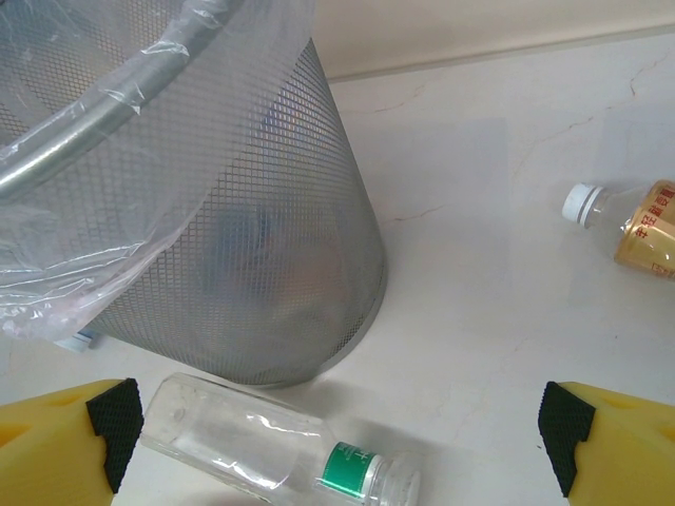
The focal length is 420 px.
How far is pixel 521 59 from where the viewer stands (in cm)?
46.7

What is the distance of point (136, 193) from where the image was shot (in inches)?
5.66

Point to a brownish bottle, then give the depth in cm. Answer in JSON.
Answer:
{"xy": [647, 235], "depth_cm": 26.5}

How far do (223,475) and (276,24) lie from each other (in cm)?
27.3

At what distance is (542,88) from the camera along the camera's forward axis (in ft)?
1.43

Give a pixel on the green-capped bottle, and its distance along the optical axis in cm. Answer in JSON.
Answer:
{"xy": [275, 448], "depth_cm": 27.8}

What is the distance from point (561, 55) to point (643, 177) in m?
0.18

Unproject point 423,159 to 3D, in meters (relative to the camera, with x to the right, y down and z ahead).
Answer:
(0.094, -0.099, 0.441)

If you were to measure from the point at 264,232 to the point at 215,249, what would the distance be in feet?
0.10

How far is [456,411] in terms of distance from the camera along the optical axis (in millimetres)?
303

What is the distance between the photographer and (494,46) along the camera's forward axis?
0.51m

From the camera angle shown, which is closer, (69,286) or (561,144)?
(69,286)

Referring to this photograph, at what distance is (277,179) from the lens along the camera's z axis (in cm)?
20.9

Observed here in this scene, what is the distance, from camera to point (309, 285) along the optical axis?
26.8 centimetres

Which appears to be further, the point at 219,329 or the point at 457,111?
the point at 457,111

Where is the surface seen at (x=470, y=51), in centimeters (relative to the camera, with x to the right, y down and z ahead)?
(17.1, -25.4, 51.8)

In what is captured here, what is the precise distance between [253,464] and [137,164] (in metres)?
0.22

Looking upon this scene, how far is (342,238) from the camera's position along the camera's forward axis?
285 millimetres
